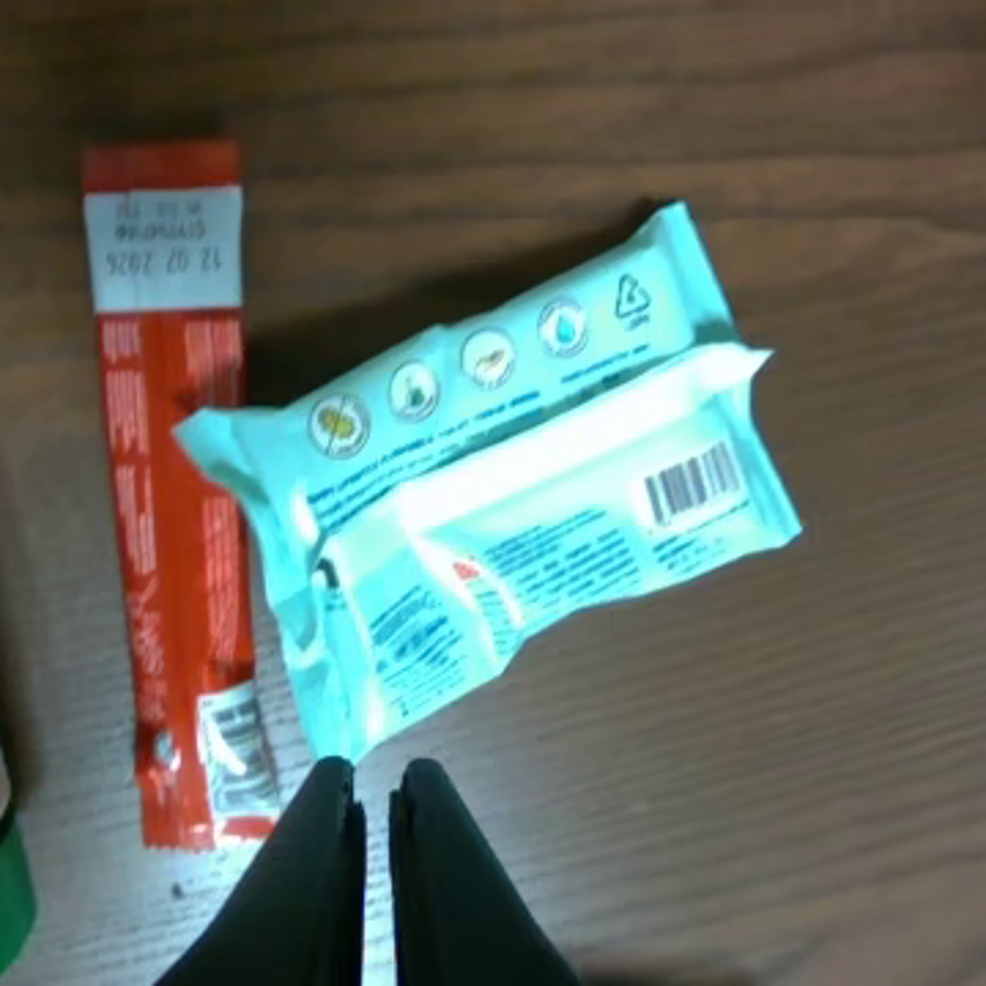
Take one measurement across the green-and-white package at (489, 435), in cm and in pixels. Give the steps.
Real size ≈ 6.9 cm
Opposite edges: (442, 326), (567, 612)
Size in pixels = sqrt((567 - 442)^2 + (612 - 326)^2) = 312 px
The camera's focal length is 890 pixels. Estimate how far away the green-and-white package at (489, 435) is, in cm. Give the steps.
Distance = focal length * real size / size in pixels = 890 * 6.9 / 312 = 19.7 cm
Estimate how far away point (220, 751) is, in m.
0.195
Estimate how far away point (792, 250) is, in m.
0.220
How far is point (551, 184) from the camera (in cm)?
20.7
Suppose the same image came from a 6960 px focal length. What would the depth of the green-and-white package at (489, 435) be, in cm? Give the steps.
Distance = focal length * real size / size in pixels = 6960 * 6.9 / 312 = 153.9 cm
